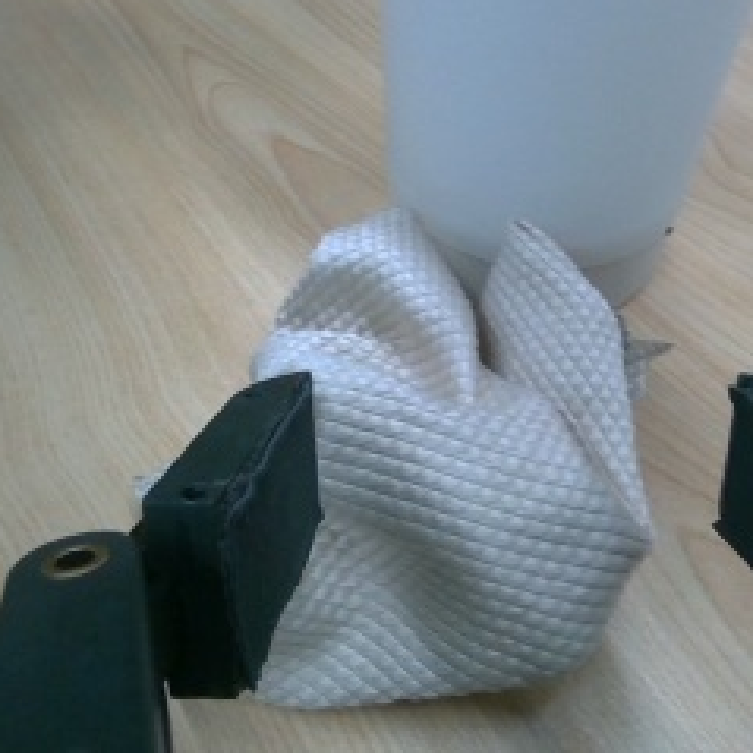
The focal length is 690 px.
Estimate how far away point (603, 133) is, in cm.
14.2
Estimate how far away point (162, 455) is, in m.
0.163
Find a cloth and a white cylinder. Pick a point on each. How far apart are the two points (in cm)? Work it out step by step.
Cloth: pixel (483, 537), depth ≈ 12.0 cm
White cylinder: pixel (552, 89), depth ≈ 13.4 cm
Gap in the image plane ≈ 8.6 cm
Depth gap = 13.4 − 12.0 = 1.4 cm
Total distance = √(gap in the image plane² + depth gap²) = √(8.6² + 1.4²) = 8.7 cm
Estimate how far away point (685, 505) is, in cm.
16.1
